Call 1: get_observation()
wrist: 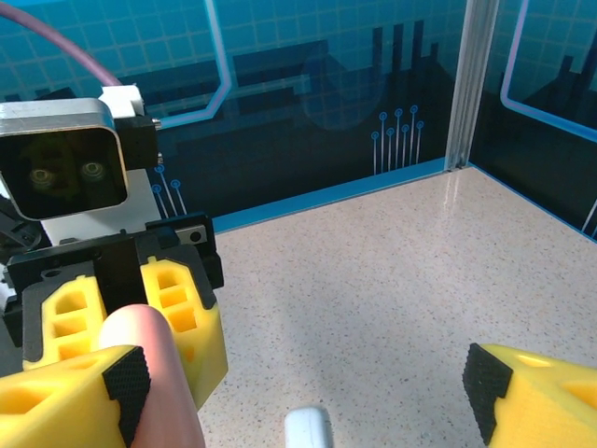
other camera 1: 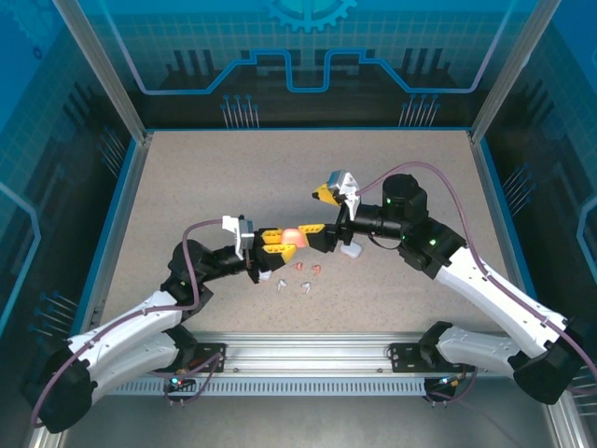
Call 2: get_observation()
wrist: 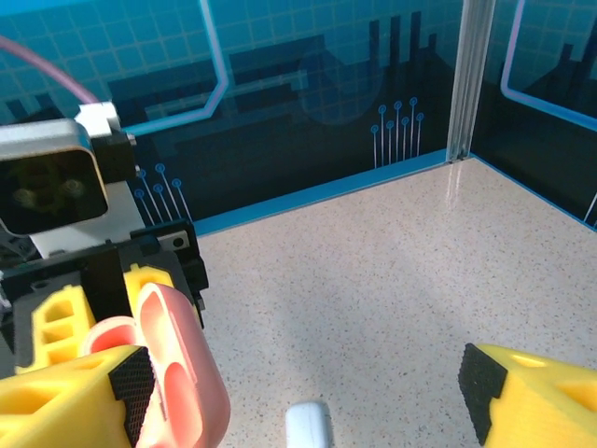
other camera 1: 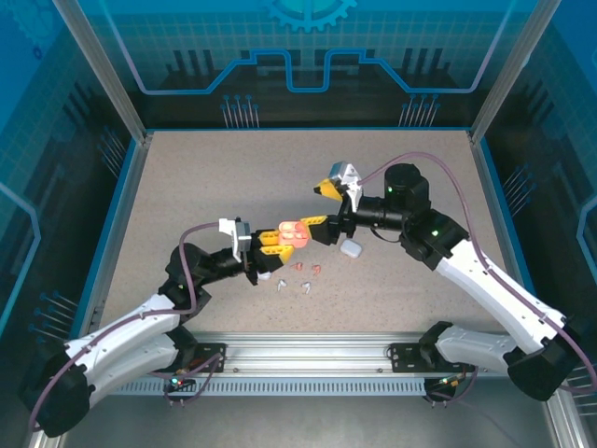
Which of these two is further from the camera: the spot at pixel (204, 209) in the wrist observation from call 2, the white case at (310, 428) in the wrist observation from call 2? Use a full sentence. Of the pair the spot at pixel (204, 209) in the wrist observation from call 2 and the white case at (310, 428) in the wrist observation from call 2, the one farther out is the spot at pixel (204, 209) in the wrist observation from call 2.
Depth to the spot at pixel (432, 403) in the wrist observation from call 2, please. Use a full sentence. Relative to the camera, the spot at pixel (432, 403) in the wrist observation from call 2 sits at a depth of 41.2 cm.
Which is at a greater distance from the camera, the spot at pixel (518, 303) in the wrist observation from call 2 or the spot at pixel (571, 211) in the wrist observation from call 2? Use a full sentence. From the camera's viewpoint, the farther of the spot at pixel (518, 303) in the wrist observation from call 2 and the spot at pixel (571, 211) in the wrist observation from call 2 is the spot at pixel (571, 211) in the wrist observation from call 2.
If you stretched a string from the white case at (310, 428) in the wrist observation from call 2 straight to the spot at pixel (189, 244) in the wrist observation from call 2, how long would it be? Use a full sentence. The direct distance between the white case at (310, 428) in the wrist observation from call 2 and the spot at pixel (189, 244) in the wrist observation from call 2 works out to 28.0 cm.
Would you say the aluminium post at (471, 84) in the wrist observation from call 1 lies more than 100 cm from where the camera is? No.
